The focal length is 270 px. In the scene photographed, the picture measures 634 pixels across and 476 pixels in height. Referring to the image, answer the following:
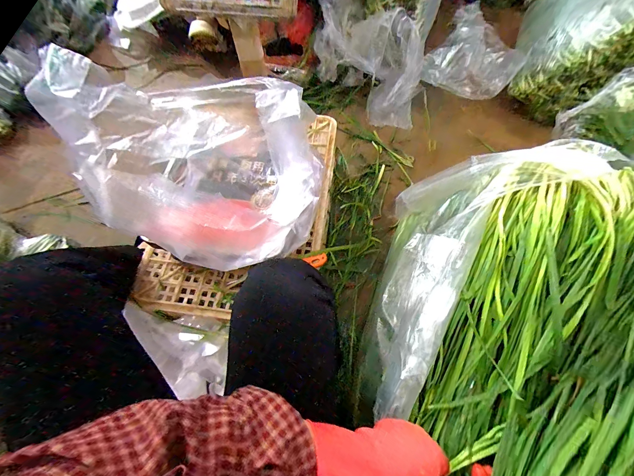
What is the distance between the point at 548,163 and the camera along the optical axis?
1.403 ft

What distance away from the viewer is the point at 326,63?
3.096 ft

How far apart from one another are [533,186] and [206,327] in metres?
0.657

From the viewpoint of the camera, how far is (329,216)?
0.799m

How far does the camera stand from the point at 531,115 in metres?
0.904

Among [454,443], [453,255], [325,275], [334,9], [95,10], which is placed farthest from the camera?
[95,10]

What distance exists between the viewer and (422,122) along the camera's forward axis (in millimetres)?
938

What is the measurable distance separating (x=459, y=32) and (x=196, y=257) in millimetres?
1286

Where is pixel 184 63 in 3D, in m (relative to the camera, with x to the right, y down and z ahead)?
(-0.571, -0.751, 1.169)

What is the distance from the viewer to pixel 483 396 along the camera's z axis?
0.361 meters

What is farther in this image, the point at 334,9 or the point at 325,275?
the point at 334,9

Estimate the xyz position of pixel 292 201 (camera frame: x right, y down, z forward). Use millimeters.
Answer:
(-41, -60, 453)

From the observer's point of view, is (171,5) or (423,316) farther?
(171,5)

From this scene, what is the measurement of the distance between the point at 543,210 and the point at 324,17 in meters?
0.862

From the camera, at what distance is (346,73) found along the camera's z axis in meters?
0.956

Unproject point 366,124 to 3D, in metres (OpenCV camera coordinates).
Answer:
(0.174, -0.397, 0.951)

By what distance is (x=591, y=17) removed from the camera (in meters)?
0.745

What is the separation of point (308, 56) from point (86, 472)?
1.108 m

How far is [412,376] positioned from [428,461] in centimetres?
9.7

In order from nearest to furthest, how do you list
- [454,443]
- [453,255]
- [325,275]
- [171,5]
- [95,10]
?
[454,443]
[453,255]
[171,5]
[325,275]
[95,10]

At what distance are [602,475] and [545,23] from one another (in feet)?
3.803

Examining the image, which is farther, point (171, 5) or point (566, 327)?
point (171, 5)

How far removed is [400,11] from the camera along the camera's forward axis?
81.3 cm
